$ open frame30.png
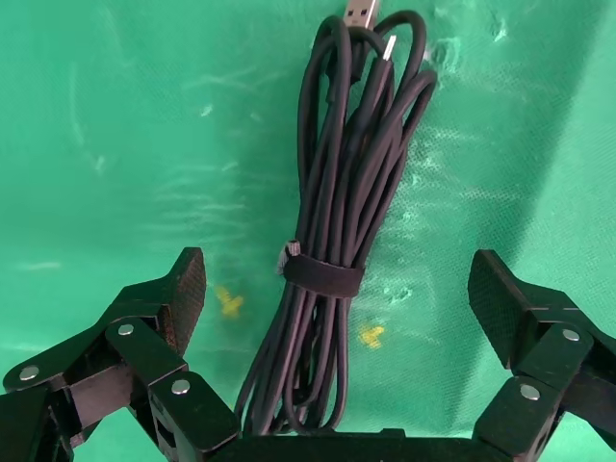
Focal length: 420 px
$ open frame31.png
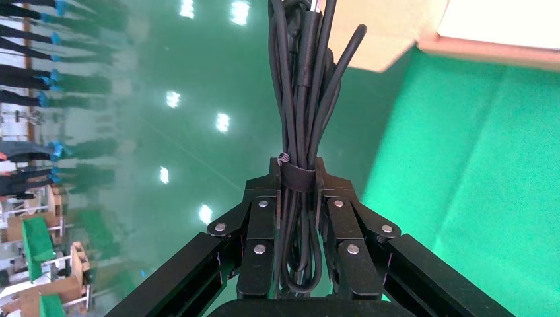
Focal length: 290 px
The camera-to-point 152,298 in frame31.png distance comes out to 8 cm.
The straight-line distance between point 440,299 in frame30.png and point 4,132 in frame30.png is 19 cm.
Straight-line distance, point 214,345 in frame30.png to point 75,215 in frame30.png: 8 cm.
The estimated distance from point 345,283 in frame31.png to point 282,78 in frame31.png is 10 cm.
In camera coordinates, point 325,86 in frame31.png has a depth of 14 cm.
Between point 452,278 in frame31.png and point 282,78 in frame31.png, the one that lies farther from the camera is point 282,78 in frame31.png.
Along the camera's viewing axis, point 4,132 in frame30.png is 17 cm out.
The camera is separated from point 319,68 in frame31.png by 14 cm.
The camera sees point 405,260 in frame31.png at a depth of 9 cm.
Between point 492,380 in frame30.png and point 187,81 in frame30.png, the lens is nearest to point 187,81 in frame30.png.
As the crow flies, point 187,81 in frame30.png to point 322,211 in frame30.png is 7 cm.
